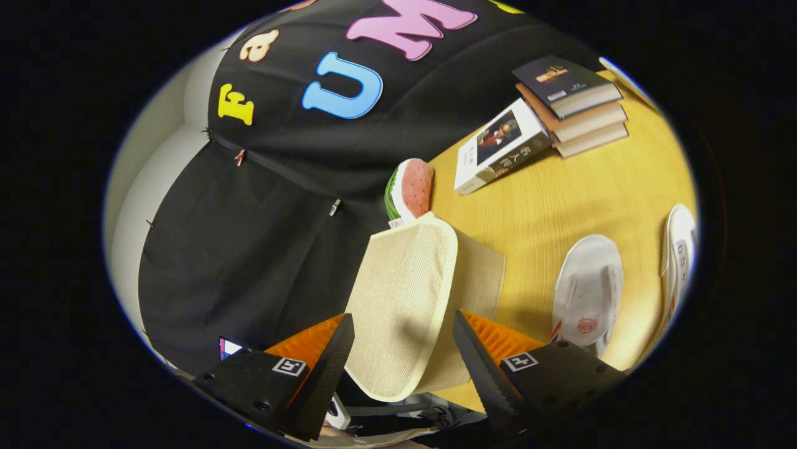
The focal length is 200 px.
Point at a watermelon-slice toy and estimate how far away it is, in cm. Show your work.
Location: (412, 187)
Edges: (386, 191), (431, 195)
Apparent size = √((431 - 386)² + (195 - 191)²) = 45 px
Physical size ≈ 13.5 cm
Depth = focal length · physical size / apparent size = 200 · 13.5 / 45 = 60.0 cm
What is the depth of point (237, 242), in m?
0.805
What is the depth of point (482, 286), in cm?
25.0
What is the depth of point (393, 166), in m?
0.872
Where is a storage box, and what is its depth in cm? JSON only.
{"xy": [482, 274], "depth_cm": 25.2}
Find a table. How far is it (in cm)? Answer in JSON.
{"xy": [547, 199], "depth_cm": 28.0}
